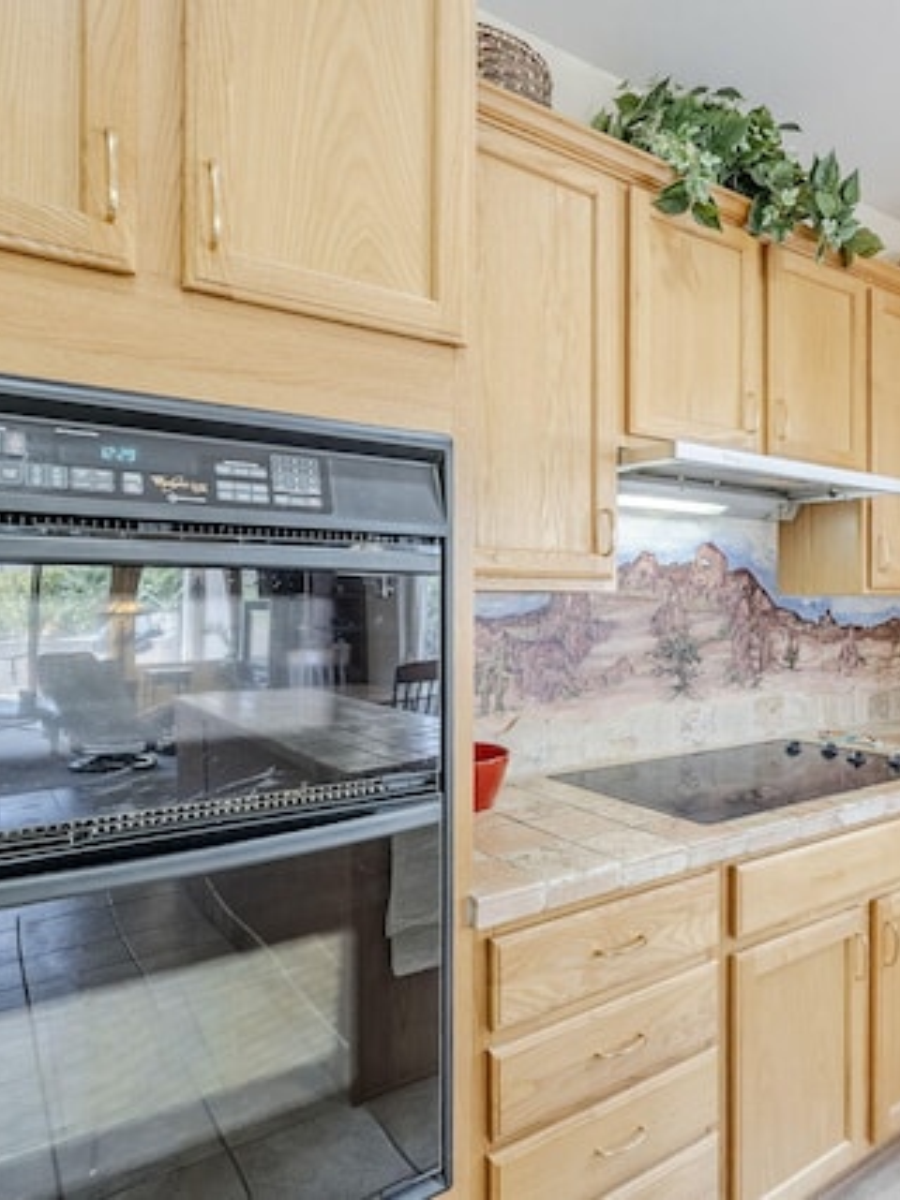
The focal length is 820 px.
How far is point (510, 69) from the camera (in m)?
1.650
